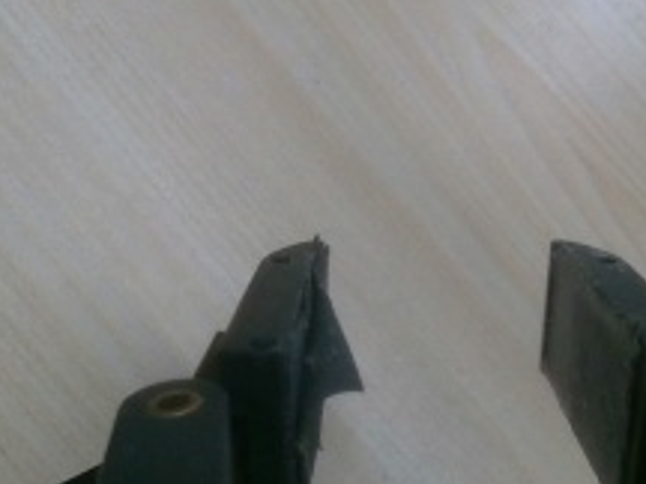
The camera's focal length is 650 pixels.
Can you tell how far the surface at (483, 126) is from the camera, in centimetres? Around 19.7 centimetres
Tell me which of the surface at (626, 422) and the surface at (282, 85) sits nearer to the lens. The surface at (626, 422)
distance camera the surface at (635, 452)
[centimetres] Around 7.2 centimetres
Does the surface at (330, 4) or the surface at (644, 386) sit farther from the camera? The surface at (330, 4)
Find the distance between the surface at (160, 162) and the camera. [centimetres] Around 16.3 centimetres
